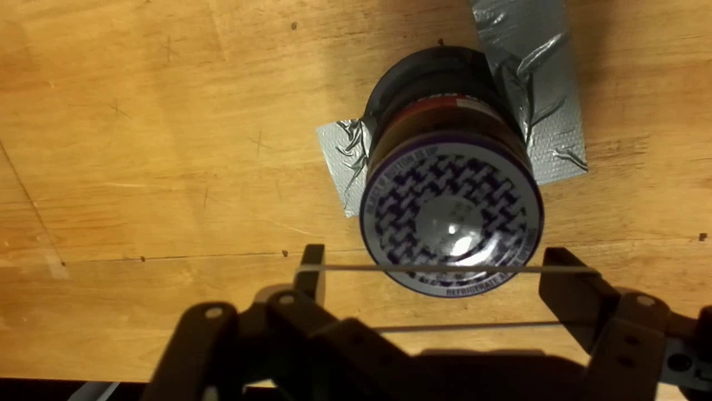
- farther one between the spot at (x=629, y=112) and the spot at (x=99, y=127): the spot at (x=99, y=127)
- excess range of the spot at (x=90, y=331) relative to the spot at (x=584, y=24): 7.6 inches
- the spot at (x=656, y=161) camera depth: 10.0 inches
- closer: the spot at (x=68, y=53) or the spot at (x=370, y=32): the spot at (x=370, y=32)
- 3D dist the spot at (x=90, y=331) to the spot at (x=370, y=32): 16.1 inches
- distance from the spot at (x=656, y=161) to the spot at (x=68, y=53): 15.9 inches
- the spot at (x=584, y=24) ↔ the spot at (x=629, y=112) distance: 2.4 inches
